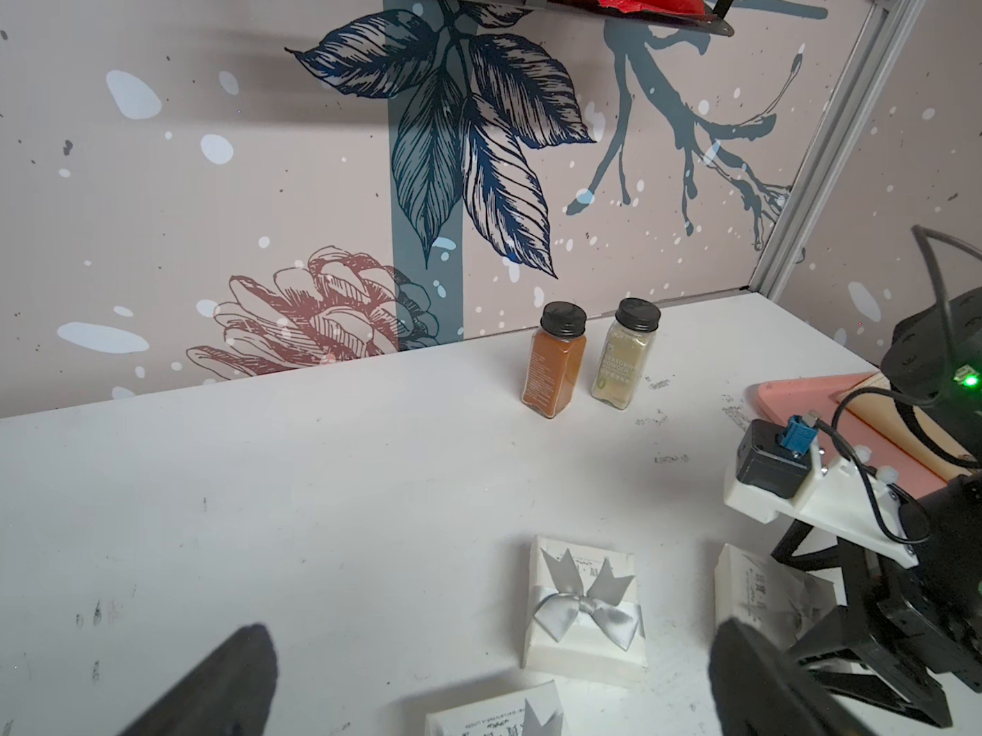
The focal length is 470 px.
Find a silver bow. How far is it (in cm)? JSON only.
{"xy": [571, 599], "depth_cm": 29.9}
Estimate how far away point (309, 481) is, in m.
0.40
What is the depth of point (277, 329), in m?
0.51
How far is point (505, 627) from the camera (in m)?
0.32
